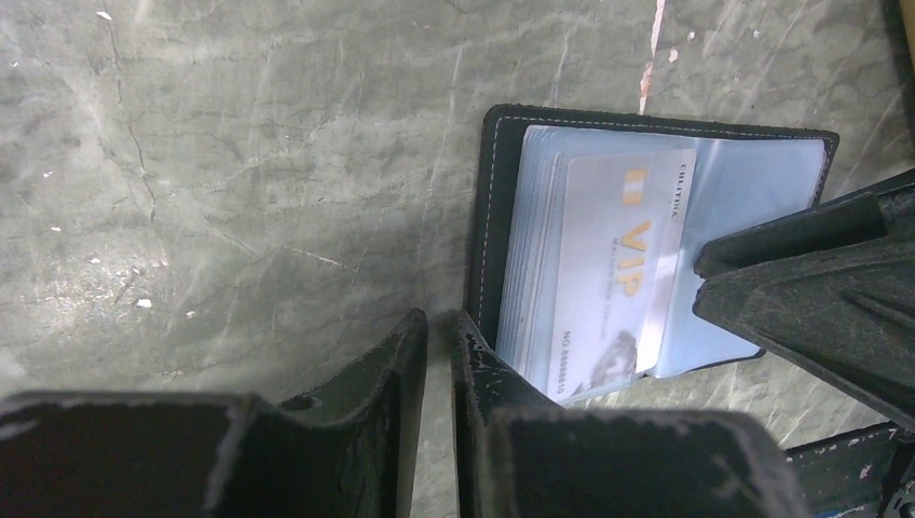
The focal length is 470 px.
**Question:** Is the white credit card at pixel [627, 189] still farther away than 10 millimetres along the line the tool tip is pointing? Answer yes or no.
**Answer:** yes

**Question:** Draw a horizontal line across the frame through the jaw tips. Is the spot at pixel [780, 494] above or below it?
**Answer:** below

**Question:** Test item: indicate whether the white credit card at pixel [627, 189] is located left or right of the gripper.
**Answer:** right

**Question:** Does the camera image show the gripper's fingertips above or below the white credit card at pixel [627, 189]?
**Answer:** below

